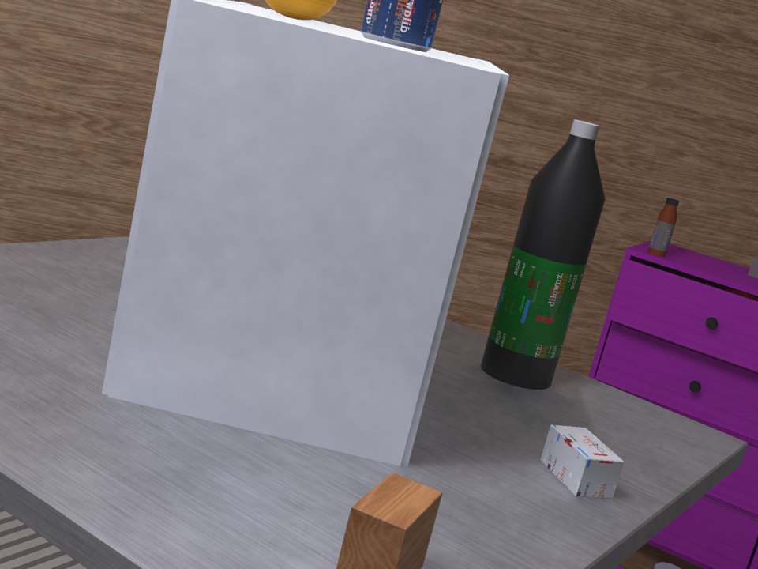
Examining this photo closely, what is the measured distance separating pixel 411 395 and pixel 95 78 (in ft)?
8.230

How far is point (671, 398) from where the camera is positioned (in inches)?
98.28

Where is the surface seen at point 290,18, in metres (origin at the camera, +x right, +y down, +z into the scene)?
(-0.083, -0.252, 0.985)

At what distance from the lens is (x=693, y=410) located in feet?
8.115

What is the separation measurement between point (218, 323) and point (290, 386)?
8.4 centimetres

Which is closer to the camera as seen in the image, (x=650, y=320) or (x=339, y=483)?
(x=339, y=483)

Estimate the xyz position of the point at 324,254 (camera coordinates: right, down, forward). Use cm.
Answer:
(-4.6, -2.6, 88.2)

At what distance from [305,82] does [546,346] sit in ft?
1.642

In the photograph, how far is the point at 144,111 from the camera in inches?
126.33

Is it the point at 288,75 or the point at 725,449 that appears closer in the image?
the point at 288,75

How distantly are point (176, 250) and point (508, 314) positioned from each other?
1.516ft

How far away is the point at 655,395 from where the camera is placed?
2.514m

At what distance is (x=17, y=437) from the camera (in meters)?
0.811

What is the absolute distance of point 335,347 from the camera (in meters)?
0.902

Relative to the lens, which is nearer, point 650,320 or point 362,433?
point 362,433

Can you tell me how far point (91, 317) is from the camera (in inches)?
43.69

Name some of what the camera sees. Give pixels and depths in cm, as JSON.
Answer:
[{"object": "bottle", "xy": [546, 265], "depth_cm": 118.1}, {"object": "box", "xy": [582, 461], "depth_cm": 94.7}]

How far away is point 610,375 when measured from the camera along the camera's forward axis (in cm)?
256.4
